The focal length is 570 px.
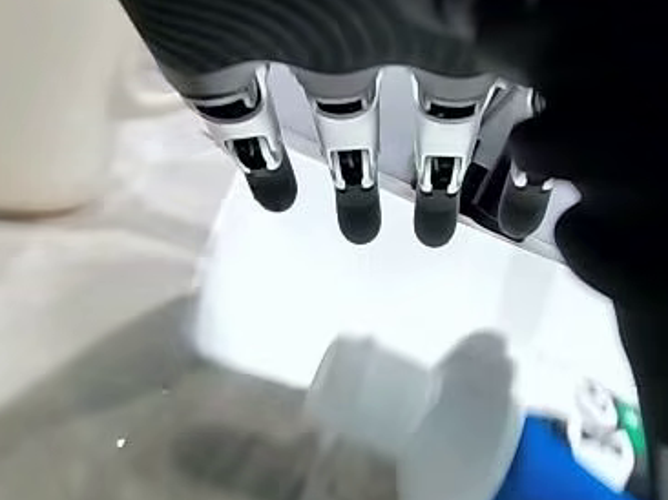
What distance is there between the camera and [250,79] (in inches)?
4.80

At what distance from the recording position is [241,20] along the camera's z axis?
0.086 metres

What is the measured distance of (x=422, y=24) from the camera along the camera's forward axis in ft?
0.252

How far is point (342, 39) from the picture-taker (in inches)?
3.36

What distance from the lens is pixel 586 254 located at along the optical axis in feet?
0.202

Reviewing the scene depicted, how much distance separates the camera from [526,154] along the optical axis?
0.219 feet

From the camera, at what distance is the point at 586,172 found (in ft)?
0.190
